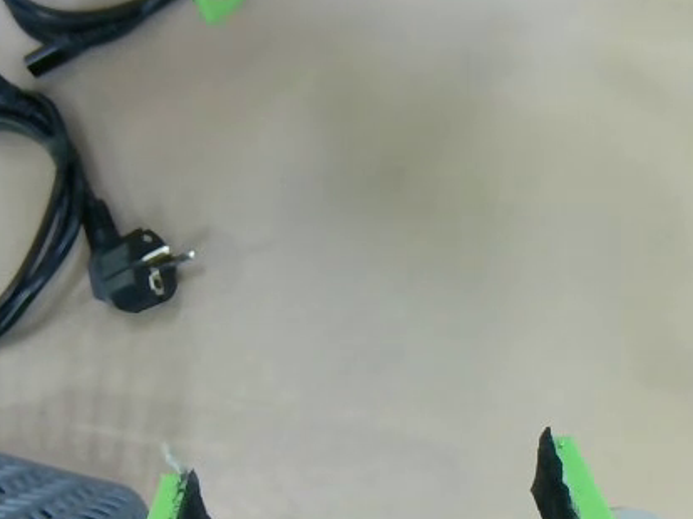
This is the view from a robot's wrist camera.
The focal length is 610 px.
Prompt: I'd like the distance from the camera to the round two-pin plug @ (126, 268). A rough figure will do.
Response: 27 centimetres

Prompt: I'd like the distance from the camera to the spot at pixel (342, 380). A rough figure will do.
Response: 29 centimetres

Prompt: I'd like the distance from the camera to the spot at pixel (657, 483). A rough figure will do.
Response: 28 centimetres

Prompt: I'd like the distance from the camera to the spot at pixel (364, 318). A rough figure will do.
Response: 30 centimetres

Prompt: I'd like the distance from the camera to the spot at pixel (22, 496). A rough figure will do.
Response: 24 centimetres

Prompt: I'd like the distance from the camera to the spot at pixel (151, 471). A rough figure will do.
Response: 29 centimetres

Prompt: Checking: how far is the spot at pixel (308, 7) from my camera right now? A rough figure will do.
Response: 31 centimetres

